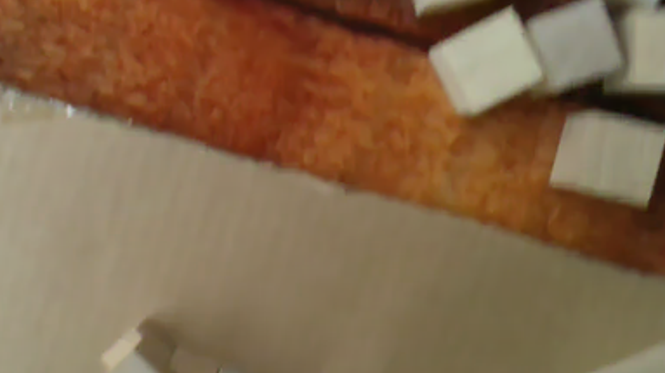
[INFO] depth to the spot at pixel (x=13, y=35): 33.1 cm
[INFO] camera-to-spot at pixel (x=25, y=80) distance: 33.2 cm
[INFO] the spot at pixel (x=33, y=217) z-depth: 32.9 cm
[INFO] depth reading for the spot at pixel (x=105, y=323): 33.2 cm
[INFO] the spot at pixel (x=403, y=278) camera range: 34.1 cm
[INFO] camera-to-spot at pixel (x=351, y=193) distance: 33.9 cm
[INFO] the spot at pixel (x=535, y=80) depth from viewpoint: 31.3 cm
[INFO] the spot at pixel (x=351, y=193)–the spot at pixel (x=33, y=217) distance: 13.8 cm
